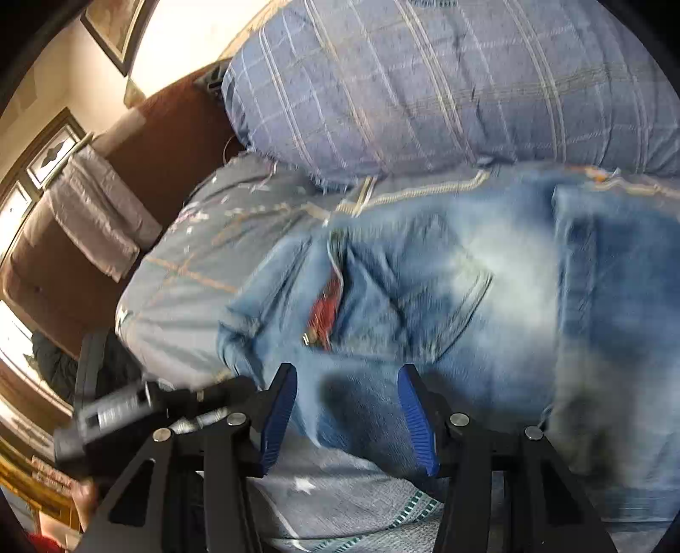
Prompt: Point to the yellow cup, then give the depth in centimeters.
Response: I don't see a yellow cup.

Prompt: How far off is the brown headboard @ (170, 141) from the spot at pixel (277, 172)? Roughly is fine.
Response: Straight line: 33 cm.

